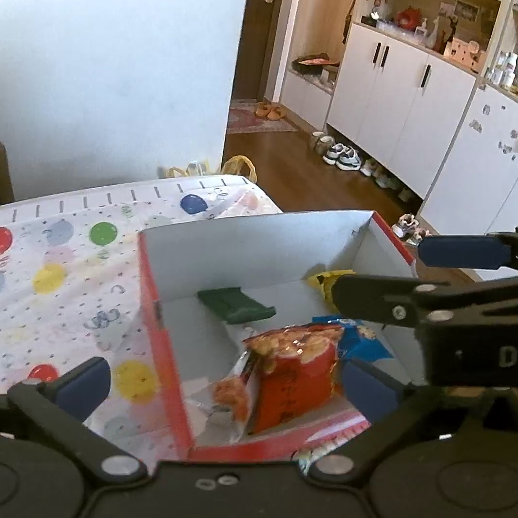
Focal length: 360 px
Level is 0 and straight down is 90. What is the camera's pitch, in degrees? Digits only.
43

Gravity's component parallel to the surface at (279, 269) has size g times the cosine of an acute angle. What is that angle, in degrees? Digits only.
4

